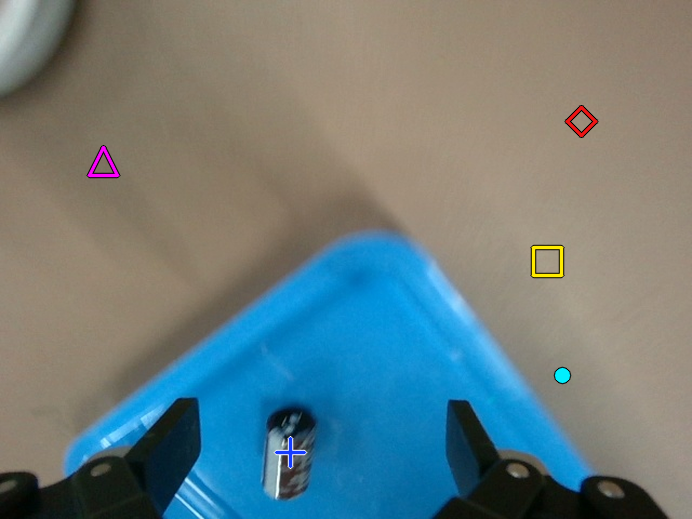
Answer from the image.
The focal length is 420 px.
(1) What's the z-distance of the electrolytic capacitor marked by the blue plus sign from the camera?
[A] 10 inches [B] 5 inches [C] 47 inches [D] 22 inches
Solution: A
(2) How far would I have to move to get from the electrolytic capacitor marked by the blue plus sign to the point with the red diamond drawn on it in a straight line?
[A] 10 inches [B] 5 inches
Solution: A
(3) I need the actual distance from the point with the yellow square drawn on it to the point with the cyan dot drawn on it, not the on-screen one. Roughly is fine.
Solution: 3 inches
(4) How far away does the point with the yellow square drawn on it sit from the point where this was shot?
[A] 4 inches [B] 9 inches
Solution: B
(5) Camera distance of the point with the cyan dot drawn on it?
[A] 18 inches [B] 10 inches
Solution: B
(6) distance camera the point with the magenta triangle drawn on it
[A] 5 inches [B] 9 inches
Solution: B
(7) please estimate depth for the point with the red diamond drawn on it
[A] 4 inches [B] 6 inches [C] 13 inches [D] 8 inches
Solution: D
